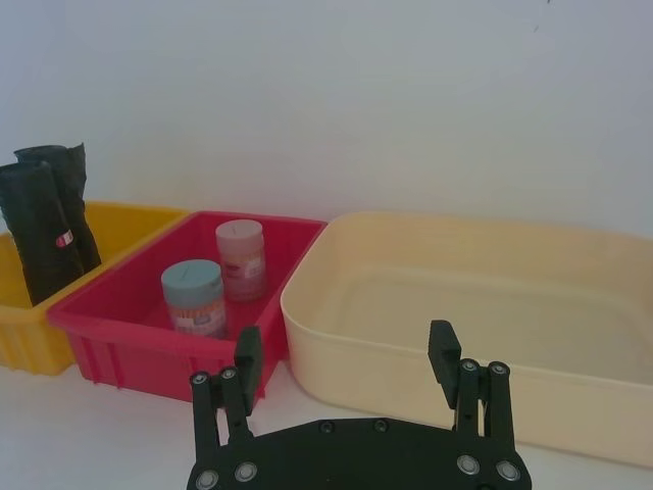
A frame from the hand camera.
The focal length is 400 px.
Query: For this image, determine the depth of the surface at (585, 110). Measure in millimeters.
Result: 373 mm.
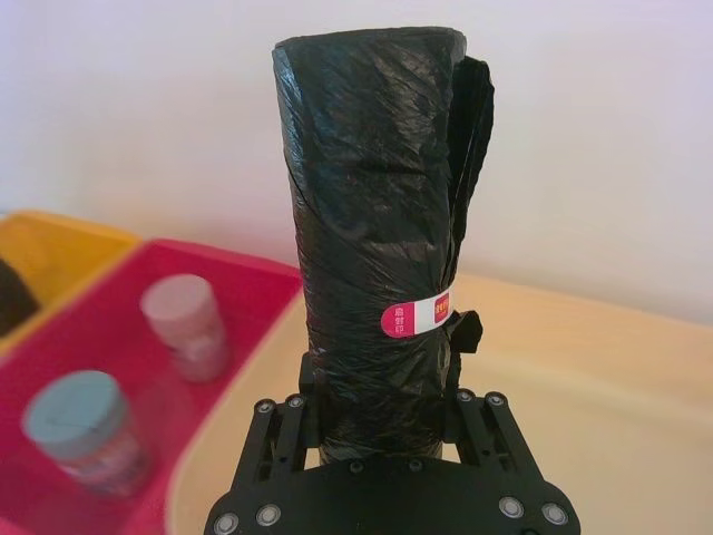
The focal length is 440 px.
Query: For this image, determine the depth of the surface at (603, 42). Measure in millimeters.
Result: 215 mm.
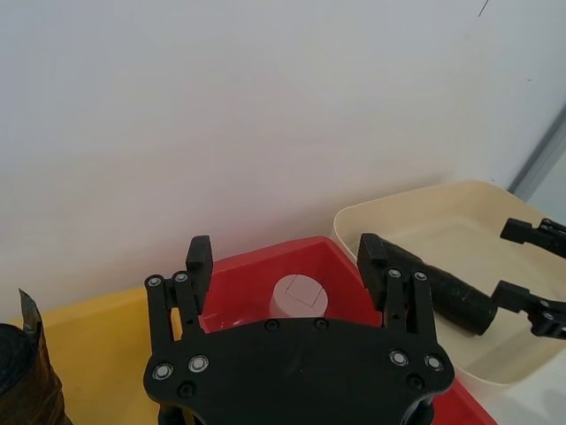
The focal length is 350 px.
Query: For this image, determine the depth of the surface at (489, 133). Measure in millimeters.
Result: 565 mm.
